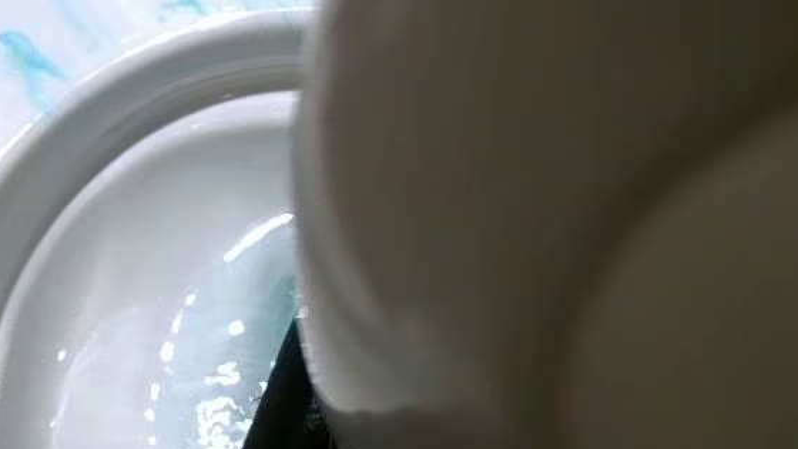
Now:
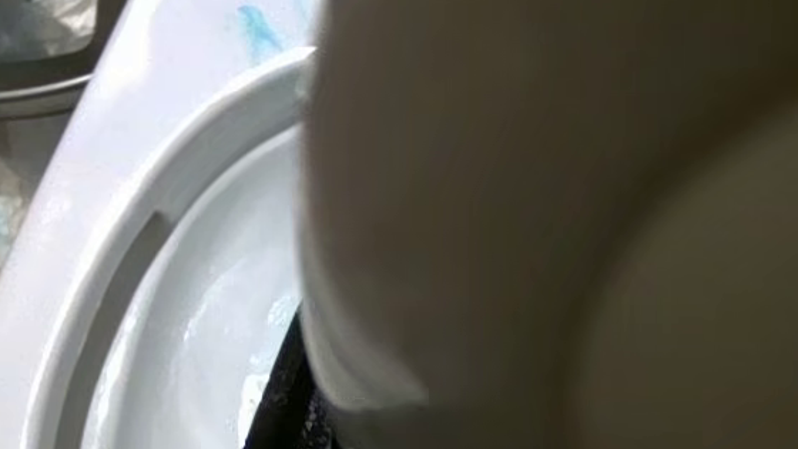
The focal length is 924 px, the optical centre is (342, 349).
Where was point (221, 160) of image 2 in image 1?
[32, 226]
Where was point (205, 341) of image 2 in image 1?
[77, 438]
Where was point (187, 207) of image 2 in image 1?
[7, 292]
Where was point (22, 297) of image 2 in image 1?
out of view
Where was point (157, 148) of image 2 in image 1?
out of view
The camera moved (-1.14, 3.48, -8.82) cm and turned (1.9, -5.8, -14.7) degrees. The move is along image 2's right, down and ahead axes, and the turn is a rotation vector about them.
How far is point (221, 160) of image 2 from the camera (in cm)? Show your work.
In image 1: (32, 226)
Lens distortion: small
Corrected for the turn = (32, 226) rotated by (-1.9, 5.8, 14.7) degrees = (169, 199)
Disparity in x = 169 - 221 = -52 px
Pixels from centre = 169 - 342 = -173 px
Depth = (focal length * move right - pixels from centre * move ahead) / disparity = (924 * (-1.14) - (-173) * (-8.82)) / (-52) = (-1053.36 - 1525.86) / (-52) = -2579.22 / (-52) = 49.6 cm
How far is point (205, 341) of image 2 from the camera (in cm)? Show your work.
In image 1: (77, 438)
Lens distortion: small
Corrected for the turn = (77, 438) rotated by (-1.9, 5.8, 14.7) degrees = (157, 409)
Disparity in y = 409 - 341 = 68 px
Pixels from centre = 409 - 349 = 60 px
Depth = (focal length * move down - pixels from centre * move ahead) / disparity = (924 * 3.48 - 60 * (-8.82)) / 68 = (3215.52 - (-529.2)) / 68 = 3744.72 / 68 = 55.1 cm
